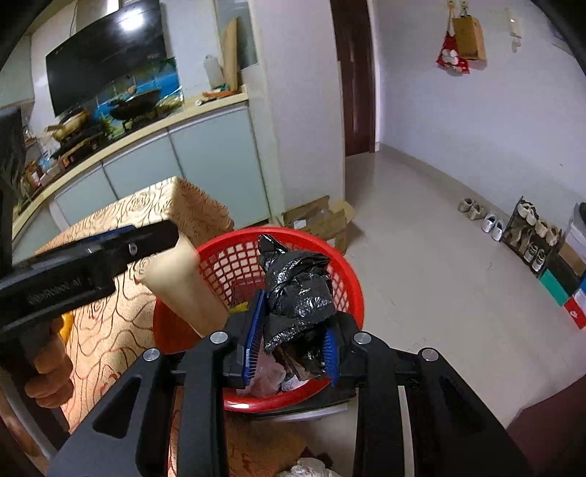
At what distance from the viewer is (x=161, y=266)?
0.439 ft

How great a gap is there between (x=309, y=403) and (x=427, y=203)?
152.3 cm

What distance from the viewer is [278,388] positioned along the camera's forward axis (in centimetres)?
22.7

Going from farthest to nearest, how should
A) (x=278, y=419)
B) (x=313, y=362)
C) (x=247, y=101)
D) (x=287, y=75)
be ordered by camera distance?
(x=247, y=101), (x=287, y=75), (x=278, y=419), (x=313, y=362)

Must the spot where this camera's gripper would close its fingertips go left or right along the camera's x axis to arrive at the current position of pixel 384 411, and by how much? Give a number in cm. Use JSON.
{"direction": "right", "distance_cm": 2.3}

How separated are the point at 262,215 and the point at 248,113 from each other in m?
0.592

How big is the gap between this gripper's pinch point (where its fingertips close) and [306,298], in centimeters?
3.3

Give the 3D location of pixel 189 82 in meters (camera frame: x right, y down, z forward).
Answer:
(-0.653, -1.023, 1.082)

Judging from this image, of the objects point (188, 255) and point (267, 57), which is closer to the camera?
point (188, 255)

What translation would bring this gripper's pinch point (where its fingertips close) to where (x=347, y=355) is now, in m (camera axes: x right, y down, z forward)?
(0.019, 0.004, -0.057)

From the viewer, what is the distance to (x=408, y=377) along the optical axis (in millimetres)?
61

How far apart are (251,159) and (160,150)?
451 mm

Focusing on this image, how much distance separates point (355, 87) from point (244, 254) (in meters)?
2.005

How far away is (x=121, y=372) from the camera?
0.140m

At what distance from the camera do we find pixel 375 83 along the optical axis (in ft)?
5.313

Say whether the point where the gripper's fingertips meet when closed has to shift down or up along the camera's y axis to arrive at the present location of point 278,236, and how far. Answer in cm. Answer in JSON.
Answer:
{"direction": "up", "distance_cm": 4.2}

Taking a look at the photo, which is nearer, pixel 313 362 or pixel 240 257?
pixel 313 362

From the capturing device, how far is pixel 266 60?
1.908ft

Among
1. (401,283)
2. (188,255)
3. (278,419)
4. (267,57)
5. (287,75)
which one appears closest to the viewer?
(188,255)

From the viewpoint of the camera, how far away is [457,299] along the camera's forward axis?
81.9cm

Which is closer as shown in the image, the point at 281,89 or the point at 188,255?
the point at 188,255

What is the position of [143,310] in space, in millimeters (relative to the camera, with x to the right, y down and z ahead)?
(-159, 74, 196)

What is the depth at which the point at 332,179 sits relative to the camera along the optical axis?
40.04 inches

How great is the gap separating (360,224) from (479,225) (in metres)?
0.880

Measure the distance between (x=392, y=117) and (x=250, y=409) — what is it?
2273 millimetres

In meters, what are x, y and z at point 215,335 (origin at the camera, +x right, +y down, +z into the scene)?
(-0.028, 0.036, 0.077)

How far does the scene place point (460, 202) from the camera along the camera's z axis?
1.259 meters
